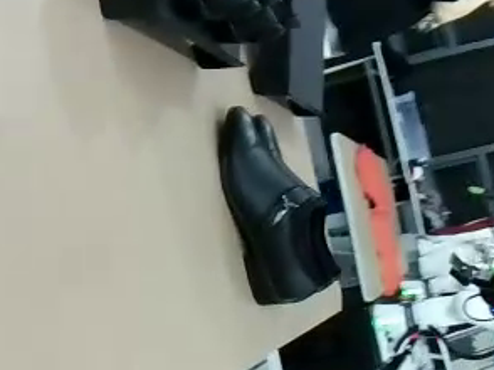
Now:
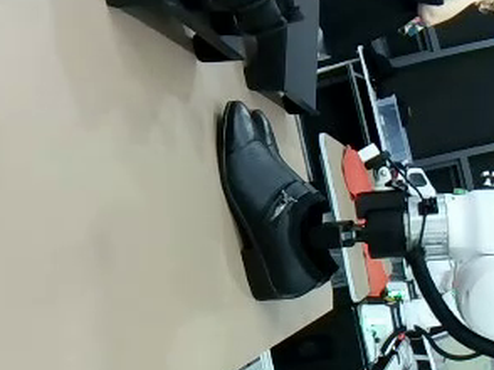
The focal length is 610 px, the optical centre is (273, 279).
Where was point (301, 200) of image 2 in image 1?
[303, 206]
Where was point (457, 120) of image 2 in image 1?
[474, 116]
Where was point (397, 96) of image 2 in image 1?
[414, 93]
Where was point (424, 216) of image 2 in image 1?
moved
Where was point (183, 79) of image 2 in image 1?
[184, 87]
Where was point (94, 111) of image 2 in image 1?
[89, 125]
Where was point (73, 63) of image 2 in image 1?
[67, 77]
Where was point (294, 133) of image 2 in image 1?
[302, 136]
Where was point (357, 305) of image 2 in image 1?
[369, 304]
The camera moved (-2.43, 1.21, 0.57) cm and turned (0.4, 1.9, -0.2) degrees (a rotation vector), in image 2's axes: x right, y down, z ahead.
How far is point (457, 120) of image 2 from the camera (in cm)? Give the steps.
In image 1: (474, 116)
Lens distortion: too large to triangulate
Depth ≈ 478.1 cm
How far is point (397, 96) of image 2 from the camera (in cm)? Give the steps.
In image 1: (414, 93)
Lens distortion: too large to triangulate
Depth ≈ 492.9 cm
